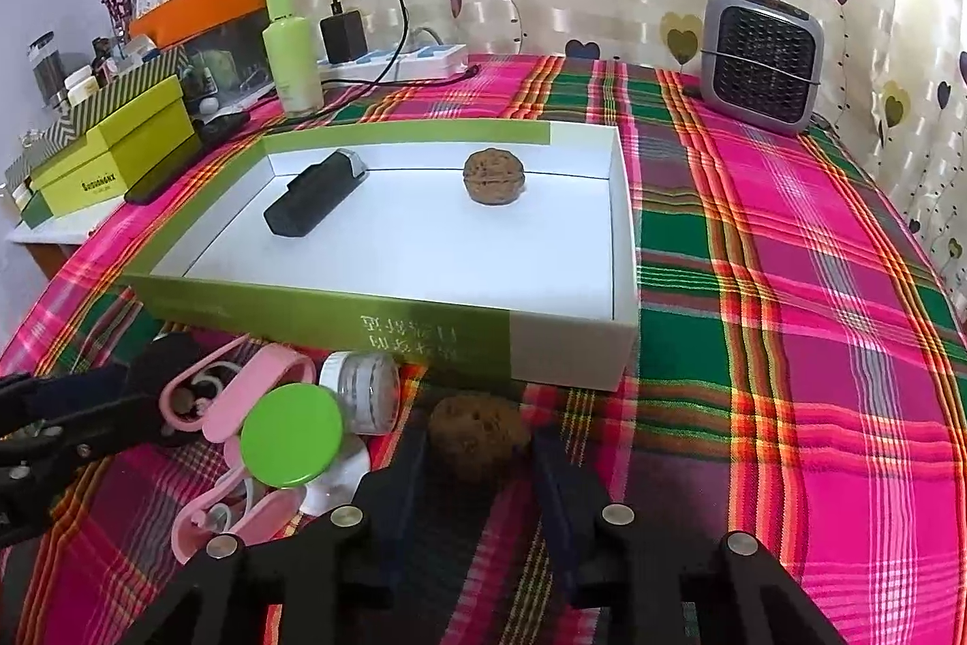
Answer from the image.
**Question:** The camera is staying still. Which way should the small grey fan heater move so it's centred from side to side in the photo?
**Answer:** Left

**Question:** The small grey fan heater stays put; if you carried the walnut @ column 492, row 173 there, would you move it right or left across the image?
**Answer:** Right

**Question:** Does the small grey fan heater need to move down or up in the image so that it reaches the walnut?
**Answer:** Down

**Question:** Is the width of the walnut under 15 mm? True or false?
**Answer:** False

